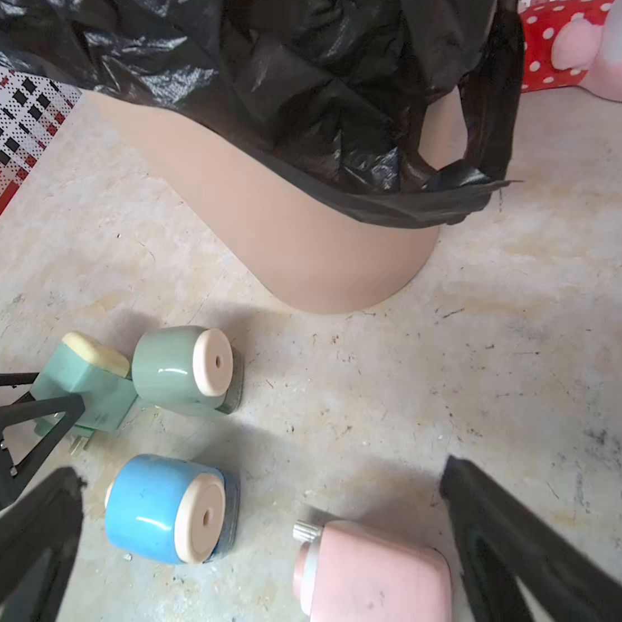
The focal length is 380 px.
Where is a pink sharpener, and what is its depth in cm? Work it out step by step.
Pixel: (364, 576)
Endpoints: (293, 571), (449, 571)
Apparent span = 449 - 293 = 156 px
Real span: about 8.0 cm
Depth = focal length * real span / apparent span = 380 * 8.0 / 156 = 19.5 cm
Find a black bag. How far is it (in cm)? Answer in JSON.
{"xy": [305, 51], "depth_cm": 13.6}
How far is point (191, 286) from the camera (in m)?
0.432
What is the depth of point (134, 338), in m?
0.429
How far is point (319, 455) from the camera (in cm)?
30.0
